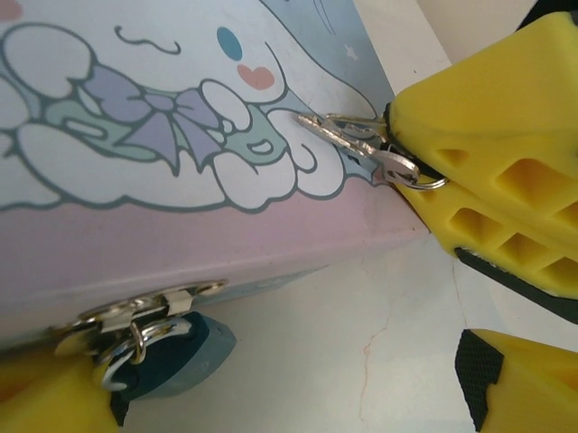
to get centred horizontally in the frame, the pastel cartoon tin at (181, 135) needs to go right.
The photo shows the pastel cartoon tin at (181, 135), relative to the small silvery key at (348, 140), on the left.
